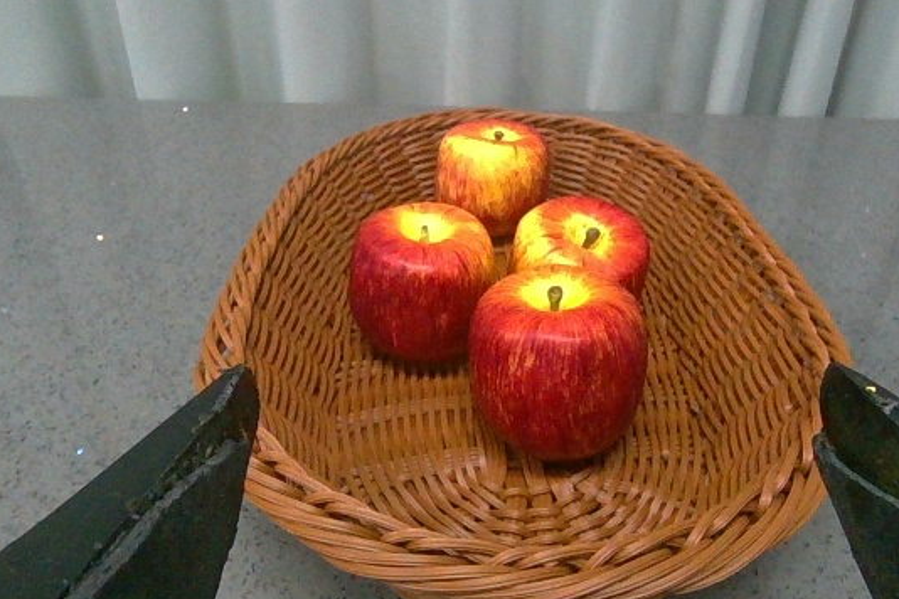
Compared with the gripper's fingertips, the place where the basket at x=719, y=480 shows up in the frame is lower.
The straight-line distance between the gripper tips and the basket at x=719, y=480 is 18 cm.
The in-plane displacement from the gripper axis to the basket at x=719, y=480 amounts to 8 cm right and 13 cm down.
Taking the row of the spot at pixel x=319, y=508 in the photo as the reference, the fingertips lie above it.
